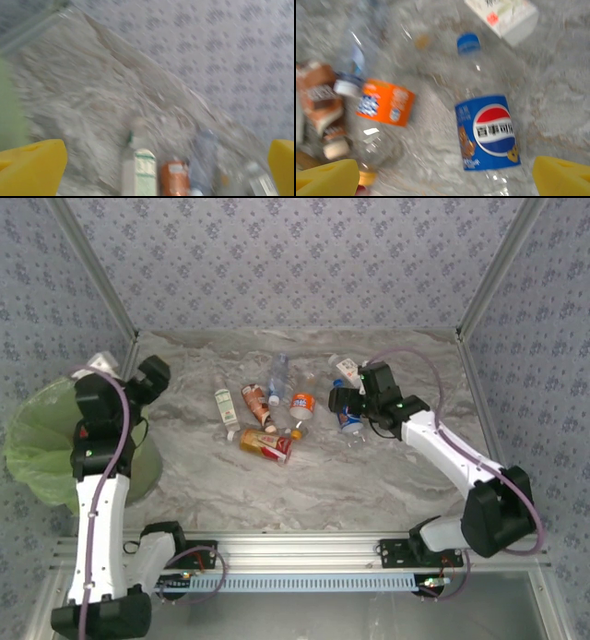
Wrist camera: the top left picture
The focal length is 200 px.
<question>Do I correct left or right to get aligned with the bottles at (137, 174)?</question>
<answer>left</answer>
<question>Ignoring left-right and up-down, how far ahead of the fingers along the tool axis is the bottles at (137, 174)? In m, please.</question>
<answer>0.174 m</answer>
